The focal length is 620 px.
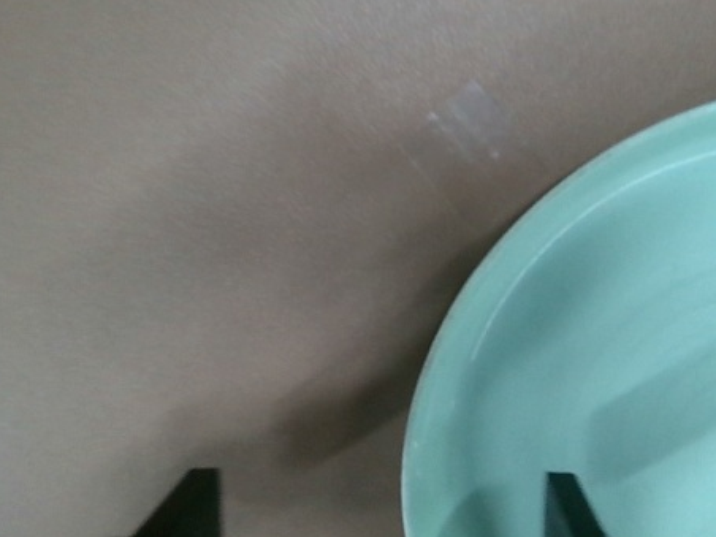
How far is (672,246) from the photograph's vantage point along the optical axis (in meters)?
0.136

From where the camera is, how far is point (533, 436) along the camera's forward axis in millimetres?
148

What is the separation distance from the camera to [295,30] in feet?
0.437

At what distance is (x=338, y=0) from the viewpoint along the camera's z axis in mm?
131

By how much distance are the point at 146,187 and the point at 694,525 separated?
0.161m

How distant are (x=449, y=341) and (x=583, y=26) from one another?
0.076m

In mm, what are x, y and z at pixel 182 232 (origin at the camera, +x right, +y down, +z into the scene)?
(-40, -9, 147)

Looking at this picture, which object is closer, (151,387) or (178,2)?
(178,2)

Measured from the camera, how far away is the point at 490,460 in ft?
0.491

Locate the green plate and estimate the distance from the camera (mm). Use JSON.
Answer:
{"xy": [700, 361], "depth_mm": 142}

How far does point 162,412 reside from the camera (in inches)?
6.21

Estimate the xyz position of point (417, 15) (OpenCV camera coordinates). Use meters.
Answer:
(0.013, -0.054, 0.130)

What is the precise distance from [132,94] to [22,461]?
9.7cm

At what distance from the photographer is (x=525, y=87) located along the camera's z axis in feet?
0.428

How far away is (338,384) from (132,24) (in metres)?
0.093

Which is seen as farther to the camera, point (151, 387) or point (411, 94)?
point (151, 387)

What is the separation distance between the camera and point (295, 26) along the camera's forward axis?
133 millimetres
